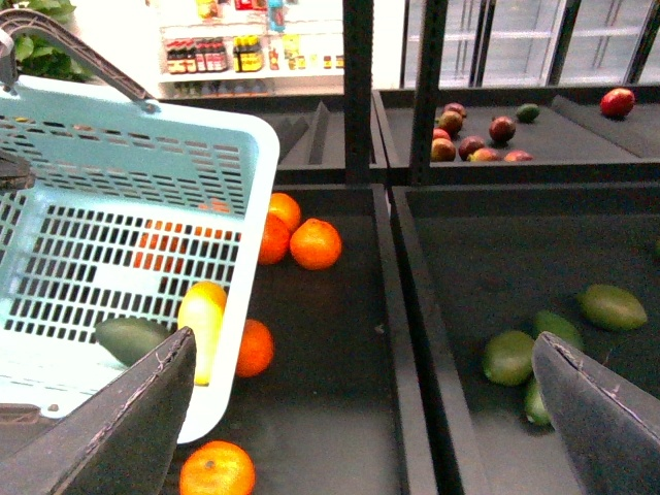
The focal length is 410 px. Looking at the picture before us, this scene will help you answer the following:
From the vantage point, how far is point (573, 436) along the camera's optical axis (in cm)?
8.6

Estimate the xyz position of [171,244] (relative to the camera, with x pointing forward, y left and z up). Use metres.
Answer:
(0.558, 0.216, 0.010)

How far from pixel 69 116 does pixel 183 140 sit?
113 millimetres

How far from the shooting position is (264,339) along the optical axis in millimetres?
523

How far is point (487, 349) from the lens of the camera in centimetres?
58.0

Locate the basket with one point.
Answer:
[248, 205]

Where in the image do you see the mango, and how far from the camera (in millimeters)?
[202, 329], 465 millimeters

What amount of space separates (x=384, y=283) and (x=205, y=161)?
347mm

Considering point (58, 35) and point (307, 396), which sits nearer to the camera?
point (58, 35)

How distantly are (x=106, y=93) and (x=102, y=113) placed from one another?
0.081ft

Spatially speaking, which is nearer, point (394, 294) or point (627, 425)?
point (627, 425)

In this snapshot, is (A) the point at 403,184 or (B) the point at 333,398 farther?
(A) the point at 403,184

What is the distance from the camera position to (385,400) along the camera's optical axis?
1.829ft

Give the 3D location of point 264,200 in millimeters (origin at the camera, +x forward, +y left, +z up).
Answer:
(367, 59, 46)

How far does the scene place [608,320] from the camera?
630mm

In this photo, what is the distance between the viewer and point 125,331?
0.460 m

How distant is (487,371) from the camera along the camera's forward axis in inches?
21.99

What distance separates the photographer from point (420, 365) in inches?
22.38

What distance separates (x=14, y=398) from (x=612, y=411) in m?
0.378
